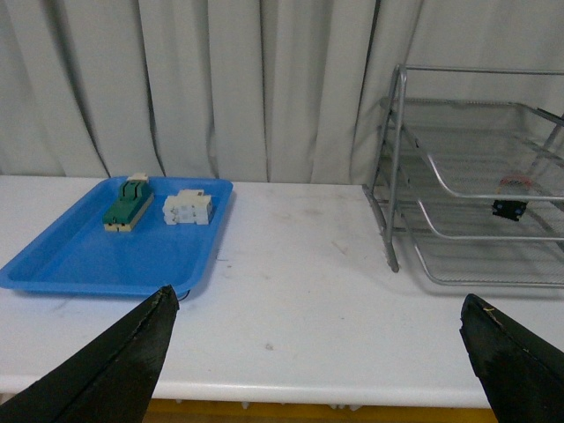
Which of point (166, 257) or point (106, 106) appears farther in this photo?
point (106, 106)

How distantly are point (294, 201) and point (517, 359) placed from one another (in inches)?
24.78

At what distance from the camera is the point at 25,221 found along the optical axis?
624 millimetres

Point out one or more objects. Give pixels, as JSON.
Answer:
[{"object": "rack", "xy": [476, 194]}]

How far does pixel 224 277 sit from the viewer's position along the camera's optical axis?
50.4 centimetres

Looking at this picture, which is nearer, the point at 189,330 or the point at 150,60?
the point at 189,330

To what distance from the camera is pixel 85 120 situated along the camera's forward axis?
703mm

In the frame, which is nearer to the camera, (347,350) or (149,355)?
(149,355)

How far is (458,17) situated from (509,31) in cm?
9.7

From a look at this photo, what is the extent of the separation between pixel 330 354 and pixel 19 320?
0.381m

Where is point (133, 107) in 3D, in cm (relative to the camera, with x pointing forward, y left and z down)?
(67.2, 28.4, -20.9)

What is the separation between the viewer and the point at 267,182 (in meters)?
0.773

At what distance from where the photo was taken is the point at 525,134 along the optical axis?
0.662 metres

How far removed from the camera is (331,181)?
2.479 feet

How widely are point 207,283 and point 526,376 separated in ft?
1.473

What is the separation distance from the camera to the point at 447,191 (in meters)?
0.389

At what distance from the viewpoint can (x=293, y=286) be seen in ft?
1.606

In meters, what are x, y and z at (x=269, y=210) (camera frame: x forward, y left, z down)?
(0.671, 0.024, -0.013)
